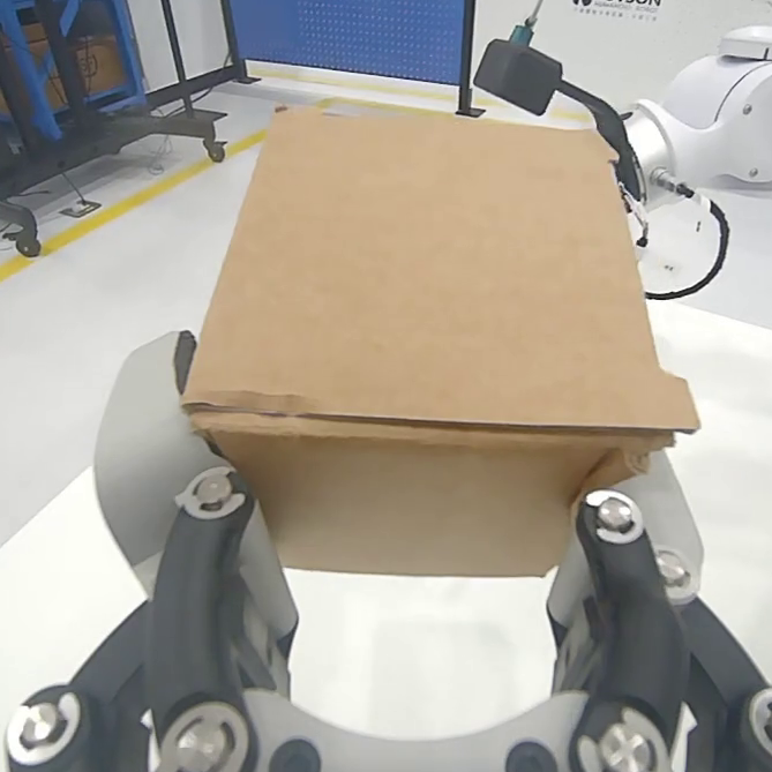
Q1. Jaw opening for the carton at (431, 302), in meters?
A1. Somewhere near 0.079 m.

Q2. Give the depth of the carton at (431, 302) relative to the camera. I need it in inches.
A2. That's 3.9 in.

